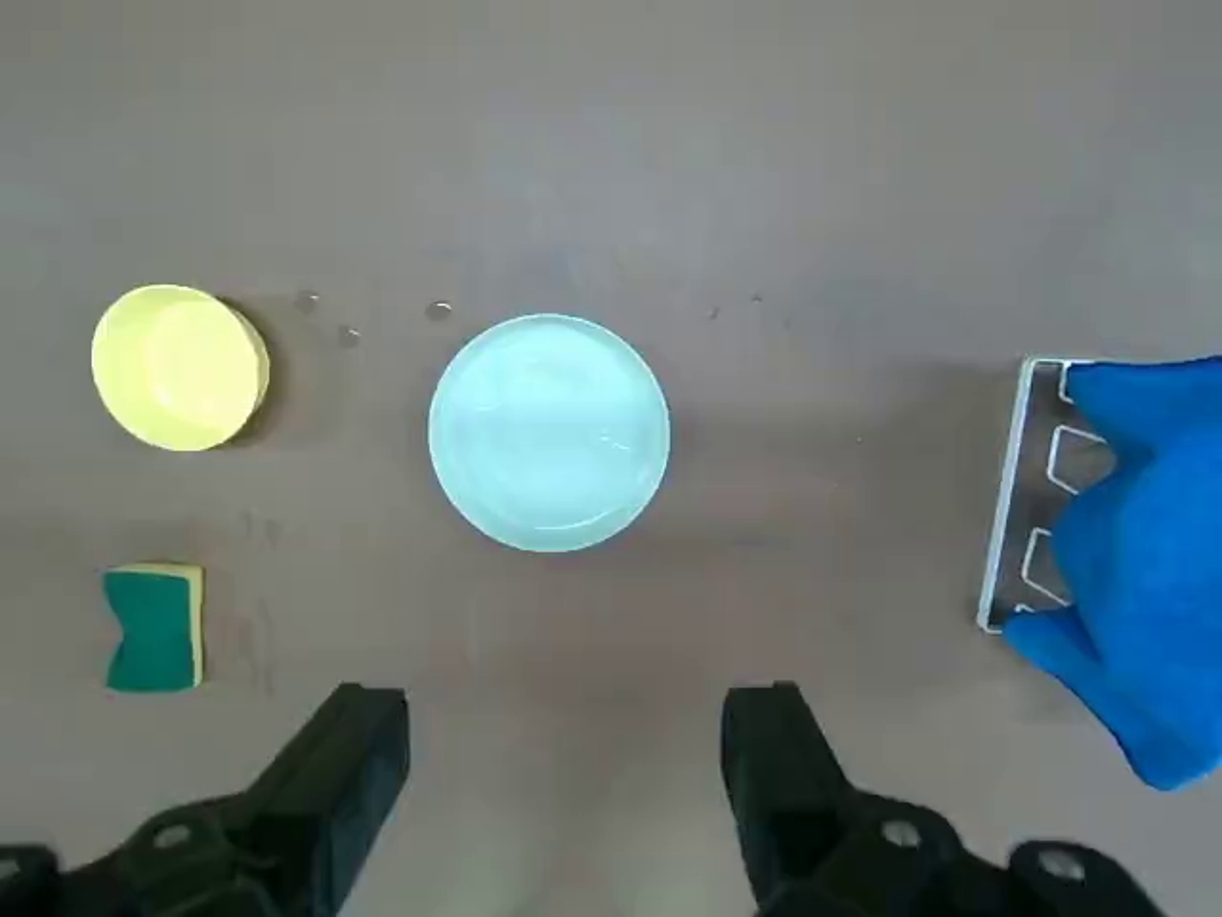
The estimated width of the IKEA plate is 7 inches.
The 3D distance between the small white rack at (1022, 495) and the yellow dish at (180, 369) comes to 27 inches.
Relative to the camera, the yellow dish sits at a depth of 22 inches.
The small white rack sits 24 inches from the camera.
